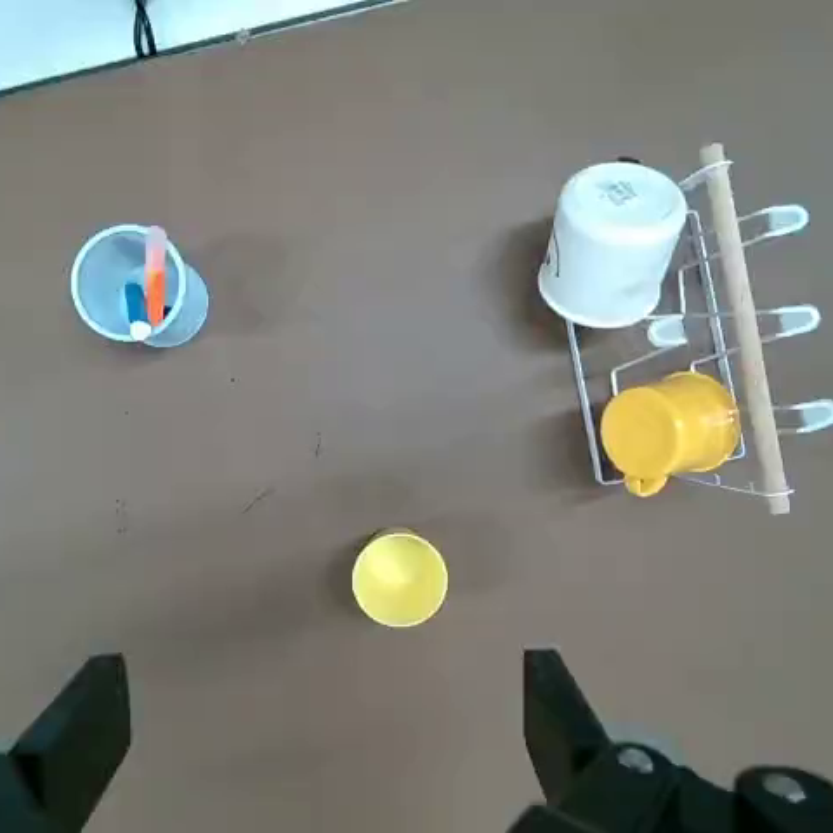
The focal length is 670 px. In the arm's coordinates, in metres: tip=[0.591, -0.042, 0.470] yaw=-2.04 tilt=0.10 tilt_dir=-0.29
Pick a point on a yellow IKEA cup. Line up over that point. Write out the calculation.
Yellow IKEA cup: at (672, 426)
Spot straight below the gripper: (370, 472)
Gap right in the picture ≈ 0.207 m
Gap up in the picture ≈ 0.045 m
Picture right, in the arm's axes = (cos(yaw), sin(yaw)) = (cos(-2.04), sin(-2.04)) = (-0.452, -0.892)
Picture up, in the arm's axes = (-sin(yaw), cos(yaw)) = (0.892, -0.452)
Move = gap right * picture right + gap up * picture up = 0.207 * (-0.452, -0.892) + 0.045 * (0.892, -0.452) = (-0.053, -0.205) m
Goal = tip + move = (0.591, -0.042) + (-0.053, -0.205) = (0.538, -0.247) m
Distance to move = sqrt((-0.053)^2 + (-0.205)^2) = 0.212 m
Lined up before moving (within 0.02 m)? 0.212 >= 0.02, so no
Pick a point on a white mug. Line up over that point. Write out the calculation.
White mug: at (618, 212)
Spot straight below the gripper: (370, 472)
Gap right in the picture ≈ 0.173 m
Gap up in the picture ≈ 0.190 m
Picture right, in the arm's axes = (cos(yaw), sin(yaw)) = (cos(-2.04), sin(-2.04)) = (-0.452, -0.892)
Picture up, in the arm's axes = (-sin(yaw), cos(yaw)) = (0.892, -0.452)
Move = gap right * picture right + gap up * picture up = 0.173 * (-0.452, -0.892) + 0.190 * (0.892, -0.452) = (0.091, -0.240) m
Goal = tip + move = (0.591, -0.042) + (0.091, -0.240) = (0.682, -0.282) m
Distance to move = sqrt(0.091^2 + (-0.240)^2) = 0.257 m
Lined up before moving (within 0.02 m)? 0.257 >= 0.02, so no
